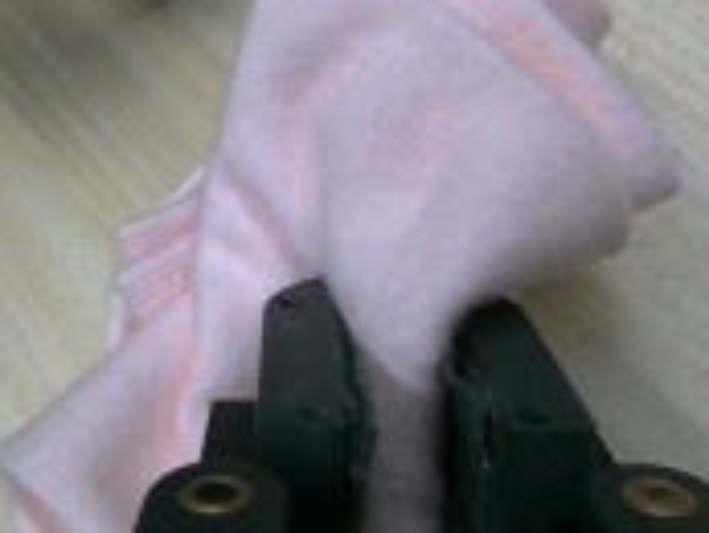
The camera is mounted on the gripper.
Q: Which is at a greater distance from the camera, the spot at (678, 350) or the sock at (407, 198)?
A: the spot at (678, 350)
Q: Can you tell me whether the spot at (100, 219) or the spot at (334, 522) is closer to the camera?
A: the spot at (334, 522)
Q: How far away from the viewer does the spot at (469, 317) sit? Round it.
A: about 9 centimeters
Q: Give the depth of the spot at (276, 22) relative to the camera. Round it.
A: about 10 centimeters
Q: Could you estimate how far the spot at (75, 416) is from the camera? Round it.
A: about 10 centimeters
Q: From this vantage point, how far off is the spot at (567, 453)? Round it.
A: about 7 centimeters
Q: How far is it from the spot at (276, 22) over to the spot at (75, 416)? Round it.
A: about 5 centimeters
